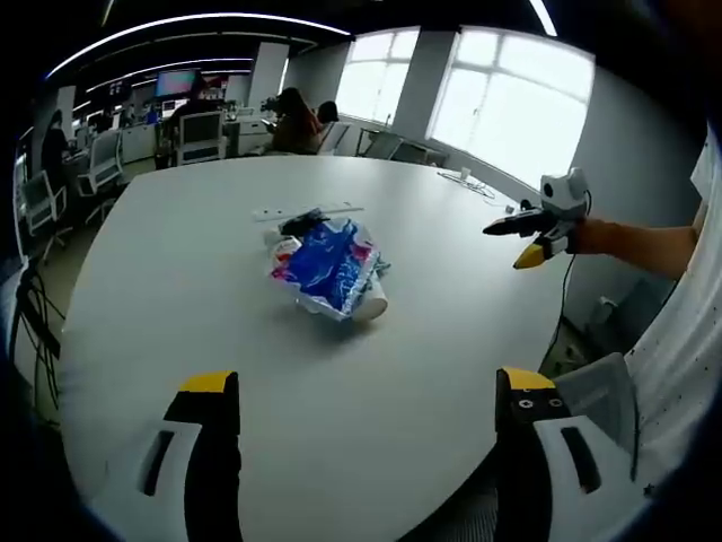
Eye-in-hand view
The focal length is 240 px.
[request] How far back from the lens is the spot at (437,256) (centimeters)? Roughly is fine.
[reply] 53
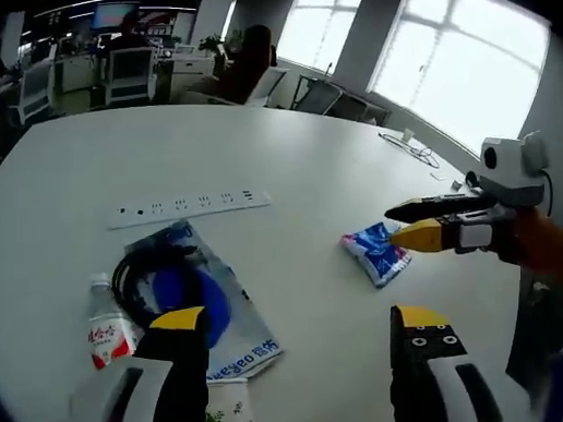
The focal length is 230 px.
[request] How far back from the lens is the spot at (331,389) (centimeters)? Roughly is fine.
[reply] 19
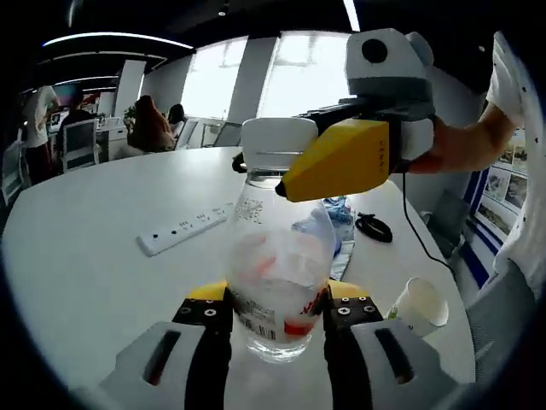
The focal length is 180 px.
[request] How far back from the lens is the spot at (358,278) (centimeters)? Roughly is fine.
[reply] 26
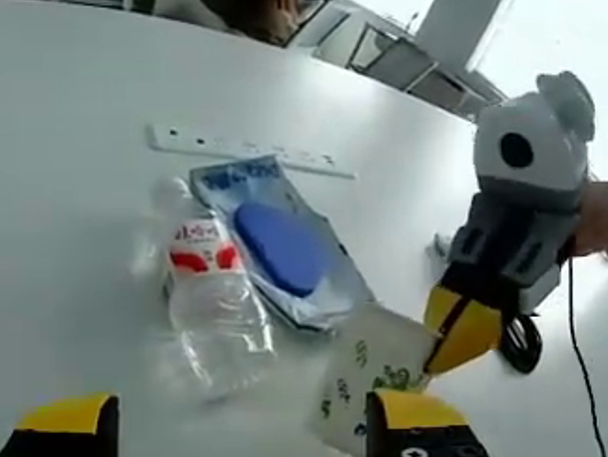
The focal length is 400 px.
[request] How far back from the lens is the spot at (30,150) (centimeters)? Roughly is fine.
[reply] 31
